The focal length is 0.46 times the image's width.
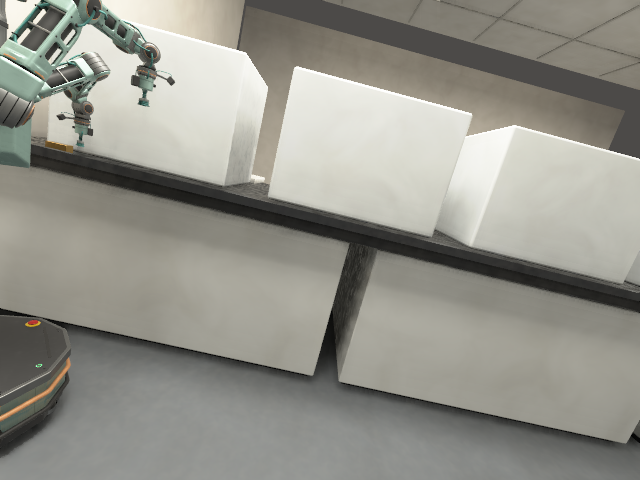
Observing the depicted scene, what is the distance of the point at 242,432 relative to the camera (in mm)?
1346

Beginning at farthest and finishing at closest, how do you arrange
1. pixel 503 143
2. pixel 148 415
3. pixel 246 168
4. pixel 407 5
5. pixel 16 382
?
pixel 407 5 → pixel 246 168 → pixel 503 143 → pixel 148 415 → pixel 16 382

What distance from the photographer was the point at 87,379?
141.5cm

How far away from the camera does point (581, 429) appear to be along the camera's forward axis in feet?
6.024

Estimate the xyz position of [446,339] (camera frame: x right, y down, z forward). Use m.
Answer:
(0.708, 0.557, 1.704)

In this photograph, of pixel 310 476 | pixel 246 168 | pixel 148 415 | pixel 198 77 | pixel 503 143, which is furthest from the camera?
pixel 246 168

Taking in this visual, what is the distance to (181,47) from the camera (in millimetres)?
1578

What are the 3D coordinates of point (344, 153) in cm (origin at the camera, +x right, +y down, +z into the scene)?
(13.6, -48.1, 169.4)

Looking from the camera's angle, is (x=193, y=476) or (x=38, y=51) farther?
(x=193, y=476)

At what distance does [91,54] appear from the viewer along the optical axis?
126.6cm

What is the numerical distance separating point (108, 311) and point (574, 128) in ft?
31.354

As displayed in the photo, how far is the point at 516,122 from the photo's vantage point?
23.542 ft

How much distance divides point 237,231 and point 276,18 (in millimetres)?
7071

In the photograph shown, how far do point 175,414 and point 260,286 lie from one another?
2.223 ft

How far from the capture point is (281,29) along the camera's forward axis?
265.81 inches

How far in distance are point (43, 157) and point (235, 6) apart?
15.656ft

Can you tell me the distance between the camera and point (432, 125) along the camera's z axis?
166.0cm

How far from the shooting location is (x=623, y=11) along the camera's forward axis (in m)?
3.853

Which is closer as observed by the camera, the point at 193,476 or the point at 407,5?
the point at 193,476

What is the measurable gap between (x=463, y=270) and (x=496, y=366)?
62.6 centimetres

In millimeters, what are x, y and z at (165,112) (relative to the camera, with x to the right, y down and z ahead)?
(-836, -690, 1648)

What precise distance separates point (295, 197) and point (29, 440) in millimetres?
1480

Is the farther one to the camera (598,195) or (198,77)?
(598,195)
